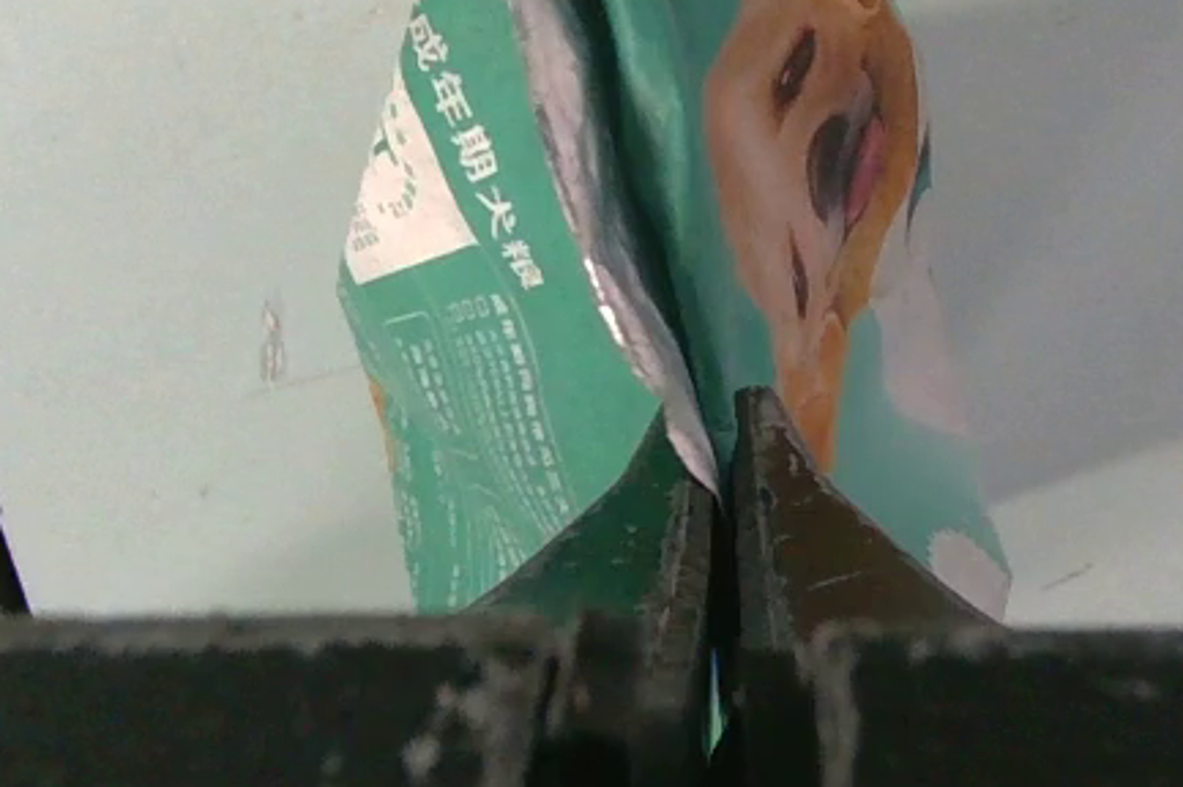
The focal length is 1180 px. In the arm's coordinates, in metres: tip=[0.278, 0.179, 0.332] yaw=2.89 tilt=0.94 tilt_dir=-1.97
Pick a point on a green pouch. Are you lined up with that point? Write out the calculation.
Green pouch: at (643, 222)
Spot straight below the gripper: (577, 347)
Offset right in the image ≈ -0.011 m (measured parallel to the ground, though from here the point appears right of the landing spot)
Offset up in the image ≈ 0.023 m
Image right, in the arm's axes = (cos(yaw), sin(yaw)) = (cos(2.89), sin(2.89)) = (-0.969, 0.249)
Image up, in the arm's axes = (-sin(yaw), cos(yaw)) = (-0.249, -0.969)
Move = offset right × image right + offset up × image up = -0.011 × (-0.969, 0.249) + 0.023 × (-0.249, -0.969) = (0.005, -0.025) m
New position = tip + move = (0.278, 0.179) + (0.005, -0.025) = (0.283, 0.154) m
Distance to move = √(0.005² + (-0.025)²) = 0.025 m
Lined up (within 0.02 m)? 0.025 ≥ 0.02, so no
